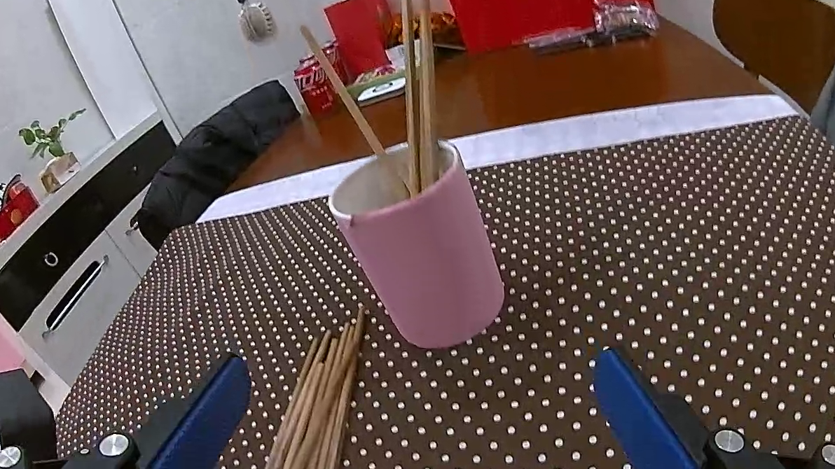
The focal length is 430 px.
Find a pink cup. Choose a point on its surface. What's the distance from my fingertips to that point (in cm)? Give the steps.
Where the fingertips would meet: at (425, 351), depth ~ 12.9 cm
Pink cup: at (426, 255), depth ~ 23.1 cm
Ahead = object depth - fingertip depth = 23.1 - 12.9 = 10.2 cm
Right of the fingertips ~ 0.1 cm
Down from the fingertips ~ -2.4 cm
Distance = sqrt(ahead**2 + right**2 + down**2) = sqrt(10.2**2 + 0.1**2 + (-2.4)**2) = 10.5 cm
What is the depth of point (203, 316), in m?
0.399
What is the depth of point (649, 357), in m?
0.209
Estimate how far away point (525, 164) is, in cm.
41.2
